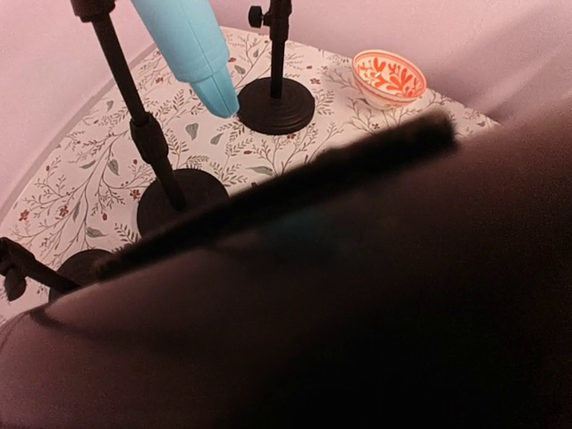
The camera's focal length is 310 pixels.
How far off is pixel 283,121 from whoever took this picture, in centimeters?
39.2 centimeters
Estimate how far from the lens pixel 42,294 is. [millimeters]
273 millimeters
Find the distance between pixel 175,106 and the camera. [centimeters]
41.5 centimeters
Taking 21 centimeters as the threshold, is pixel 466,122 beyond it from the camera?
Yes
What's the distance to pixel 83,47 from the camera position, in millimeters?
378 millimeters
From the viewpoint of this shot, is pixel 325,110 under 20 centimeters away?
No
